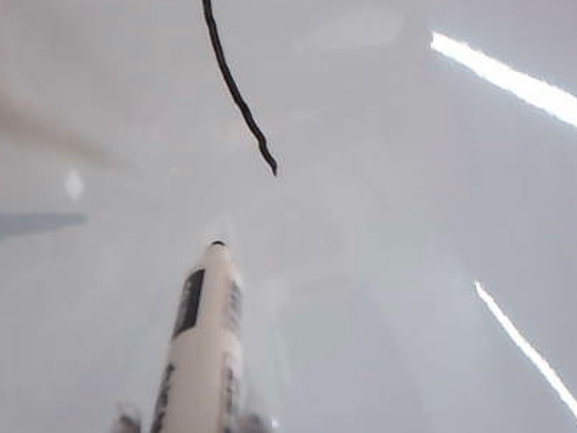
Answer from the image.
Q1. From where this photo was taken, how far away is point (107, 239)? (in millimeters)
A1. 221 mm.

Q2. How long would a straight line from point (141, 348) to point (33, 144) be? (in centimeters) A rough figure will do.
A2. 8 cm.

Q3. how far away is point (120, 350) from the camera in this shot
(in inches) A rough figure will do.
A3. 9 in.

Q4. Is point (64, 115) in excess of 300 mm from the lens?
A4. No.

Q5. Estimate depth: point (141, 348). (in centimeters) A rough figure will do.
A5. 24 cm.

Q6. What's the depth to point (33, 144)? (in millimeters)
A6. 203 mm.

